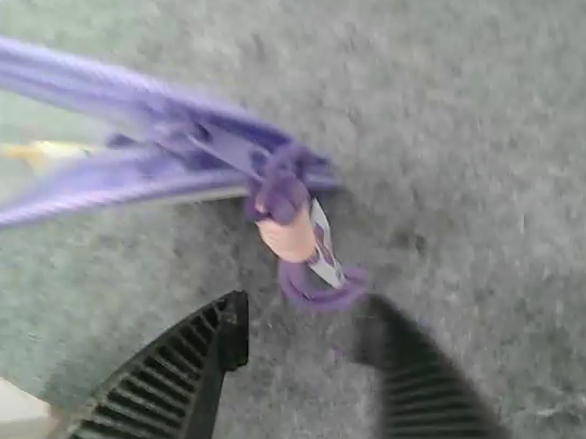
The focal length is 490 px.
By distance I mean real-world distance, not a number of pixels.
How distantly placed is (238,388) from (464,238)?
14.8 centimetres

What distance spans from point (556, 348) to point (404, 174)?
117 mm

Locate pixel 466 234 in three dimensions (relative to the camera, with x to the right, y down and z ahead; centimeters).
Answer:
(9.4, 0.8, 27.0)

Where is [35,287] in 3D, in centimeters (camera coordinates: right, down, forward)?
(-16.2, 4.3, 30.5)

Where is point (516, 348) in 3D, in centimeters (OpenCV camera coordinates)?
(11.1, 6.4, 25.0)

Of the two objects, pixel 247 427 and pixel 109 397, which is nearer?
pixel 109 397

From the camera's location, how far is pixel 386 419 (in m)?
0.089

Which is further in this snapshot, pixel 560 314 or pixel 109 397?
pixel 560 314

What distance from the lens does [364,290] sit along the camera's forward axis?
27.2 cm

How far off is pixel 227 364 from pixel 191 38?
11.40 inches

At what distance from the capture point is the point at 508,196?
0.273 metres

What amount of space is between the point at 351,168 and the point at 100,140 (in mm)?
171

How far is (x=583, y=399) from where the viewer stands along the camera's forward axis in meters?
0.239

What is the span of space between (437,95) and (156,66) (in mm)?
193

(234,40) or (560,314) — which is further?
(234,40)

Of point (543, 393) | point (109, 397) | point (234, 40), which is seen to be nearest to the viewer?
point (109, 397)

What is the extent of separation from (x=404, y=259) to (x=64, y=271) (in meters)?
0.207

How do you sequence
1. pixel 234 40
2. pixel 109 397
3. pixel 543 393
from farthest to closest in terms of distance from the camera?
1. pixel 234 40
2. pixel 543 393
3. pixel 109 397

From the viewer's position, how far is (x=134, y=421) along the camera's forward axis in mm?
87

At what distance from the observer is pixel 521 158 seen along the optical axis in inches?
10.98

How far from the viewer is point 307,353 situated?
10.59 inches

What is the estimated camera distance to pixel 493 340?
0.253 meters

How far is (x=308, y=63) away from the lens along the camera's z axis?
1.068 feet
